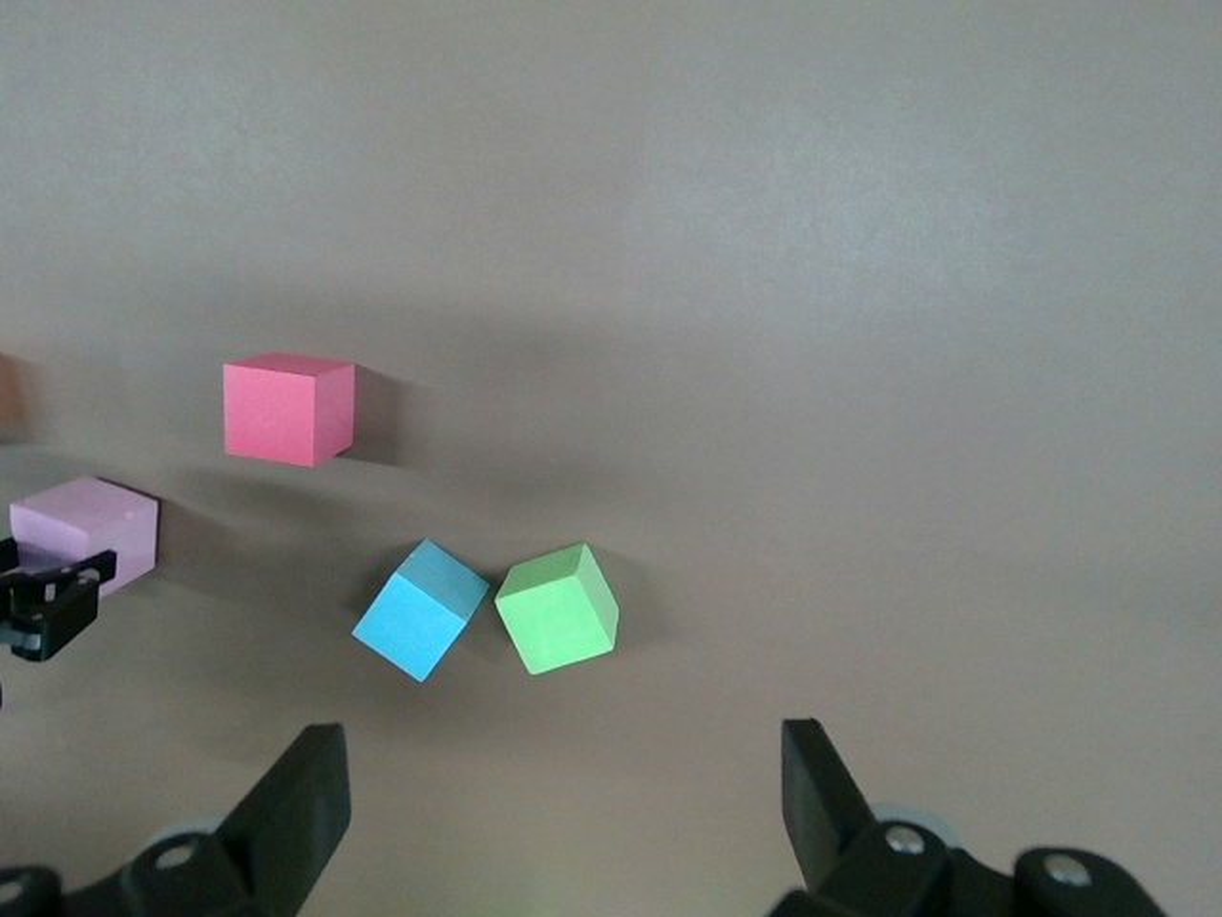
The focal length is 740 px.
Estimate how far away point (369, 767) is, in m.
0.597
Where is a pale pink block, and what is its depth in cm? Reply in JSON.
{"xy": [83, 516], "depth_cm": 49.5}
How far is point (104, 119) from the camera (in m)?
0.483
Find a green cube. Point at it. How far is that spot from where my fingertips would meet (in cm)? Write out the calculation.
Where the fingertips would meet: pixel (566, 730), depth ≈ 16.4 cm
Green cube: pixel (558, 606), depth ≈ 47.9 cm
Forward = object depth - fingertip depth = 47.9 - 16.4 = 31.5 cm
Right of the fingertips ≈ -2.6 cm
Down from the fingertips ≈ 3.4 cm
Distance = sqrt(forward^2 + right^2 + down^2) = sqrt(31.5^2 + (-2.6)^2 + 3.4^2) = 31.8 cm
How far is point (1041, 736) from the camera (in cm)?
53.8
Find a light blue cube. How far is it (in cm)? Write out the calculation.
Location: (430, 597)
Edges: (388, 658), (457, 560)
Size in the image = sqrt((457 - 388)^2 + (658 - 560)^2) = 120 px
Physical size ≈ 8.1 cm
Depth = focal length * physical size / size in the image = 740 * 8.1 / 120 = 50.0 cm
